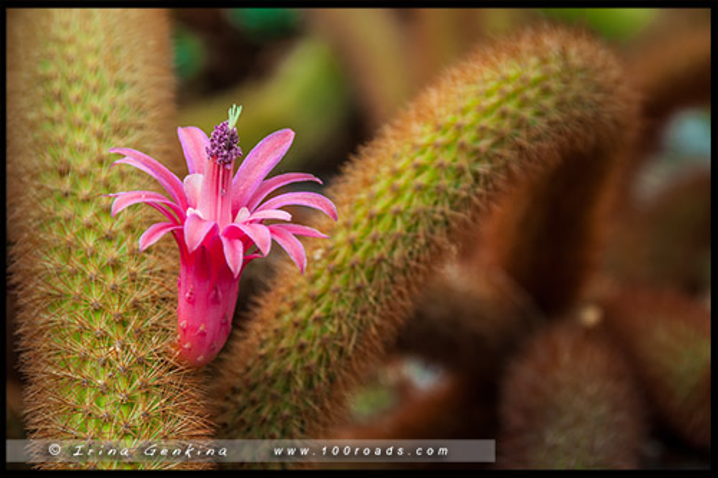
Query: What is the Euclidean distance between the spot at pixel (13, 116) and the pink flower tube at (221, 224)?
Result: 3.0 inches
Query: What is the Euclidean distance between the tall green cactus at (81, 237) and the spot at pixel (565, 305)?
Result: 5.8 inches
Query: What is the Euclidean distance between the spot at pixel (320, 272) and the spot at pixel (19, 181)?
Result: 3.0 inches
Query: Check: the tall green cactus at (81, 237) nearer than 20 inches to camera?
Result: yes
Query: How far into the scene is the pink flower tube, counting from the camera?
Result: 9.3 inches
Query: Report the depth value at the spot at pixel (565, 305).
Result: 13.2 inches
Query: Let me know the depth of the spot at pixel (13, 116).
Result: 11.0 inches
